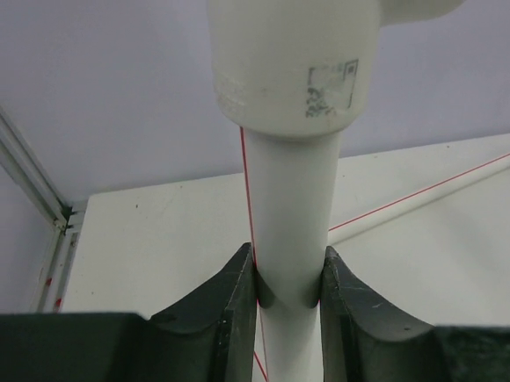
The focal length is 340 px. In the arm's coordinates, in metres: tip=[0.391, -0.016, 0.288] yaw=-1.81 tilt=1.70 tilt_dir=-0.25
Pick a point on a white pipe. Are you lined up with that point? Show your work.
White pipe: pixel (290, 173)
Spot straight below the gripper: below the picture
Gap right in the picture: about 0.002 m
Gap up in the picture: about -0.026 m (measured parallel to the ground, though from here the point appears above the landing spot)
Picture right, in the arm's axes = (cos(yaw), sin(yaw)) = (cos(-1.81), sin(-1.81)) = (-0.237, -0.972)
Picture up, in the arm's axes = (-sin(yaw), cos(yaw)) = (0.972, -0.237)
Move = gap right * picture right + gap up * picture up = 0.002 * (-0.237, -0.972) + (-0.026) * (0.972, -0.237) = (-0.026, 0.004) m
Goal = tip + move = (0.391, -0.016) + (-0.026, 0.004) = (0.365, -0.012) m
Distance to move = sqrt((-0.026)^2 + 0.004^2) = 0.026 m
Lined up (within 0.02 m)? 0.026 >= 0.02, so no
